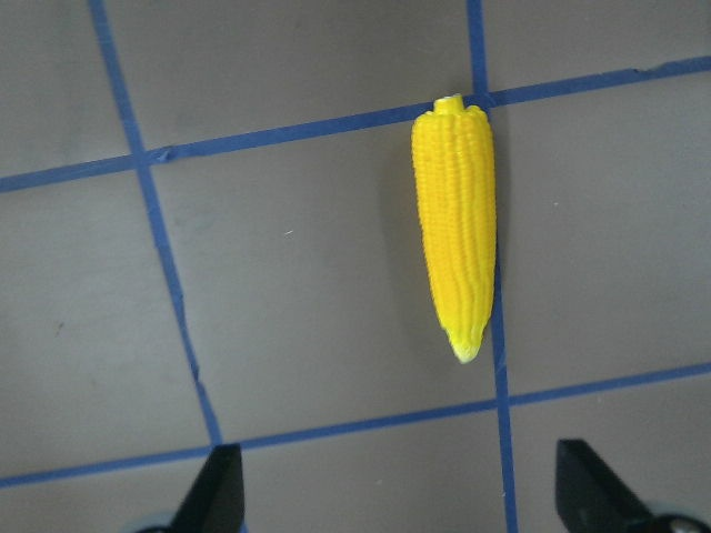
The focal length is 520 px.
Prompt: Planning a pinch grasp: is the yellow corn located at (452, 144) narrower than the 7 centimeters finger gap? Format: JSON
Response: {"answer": true}

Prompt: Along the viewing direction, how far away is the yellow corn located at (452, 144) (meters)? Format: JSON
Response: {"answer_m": 0.313}

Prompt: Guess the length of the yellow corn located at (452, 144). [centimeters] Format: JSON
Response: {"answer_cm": 18.8}

